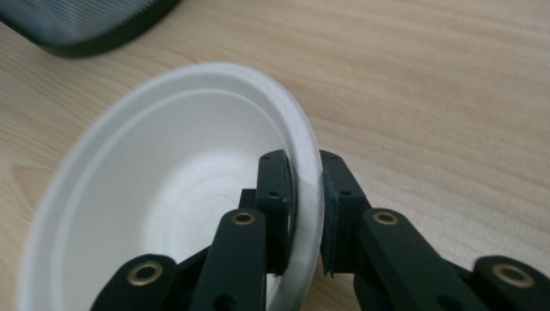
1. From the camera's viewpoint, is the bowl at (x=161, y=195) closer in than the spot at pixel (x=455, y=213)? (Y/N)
N.
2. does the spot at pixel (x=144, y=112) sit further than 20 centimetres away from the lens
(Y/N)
N.
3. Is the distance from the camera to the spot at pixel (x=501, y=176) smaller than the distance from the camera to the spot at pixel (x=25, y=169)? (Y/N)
Y.
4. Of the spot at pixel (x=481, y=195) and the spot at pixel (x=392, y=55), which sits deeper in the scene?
spot at pixel (x=392, y=55)
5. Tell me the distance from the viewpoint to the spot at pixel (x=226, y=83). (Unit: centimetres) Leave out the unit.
12.9
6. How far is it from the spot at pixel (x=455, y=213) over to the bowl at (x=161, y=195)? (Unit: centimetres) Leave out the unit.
14.7
